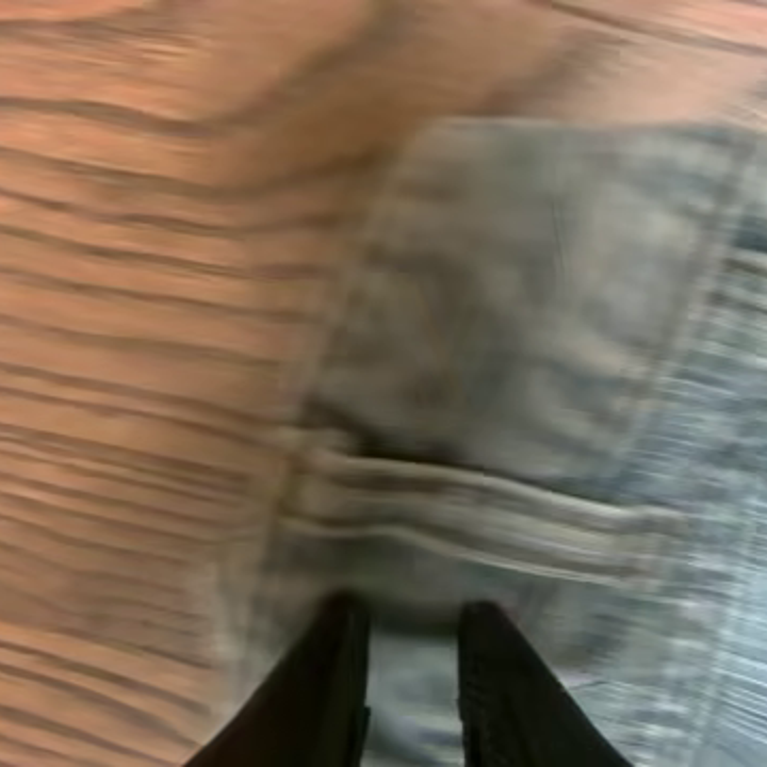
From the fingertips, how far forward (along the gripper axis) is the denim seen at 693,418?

Still 2.9 centimeters.

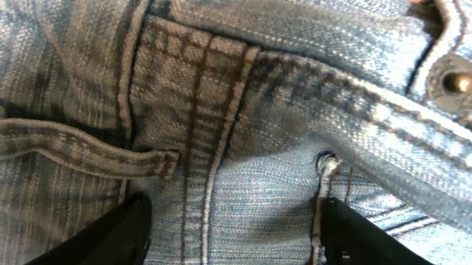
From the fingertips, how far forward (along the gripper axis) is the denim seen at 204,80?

Still 0.6 centimeters.

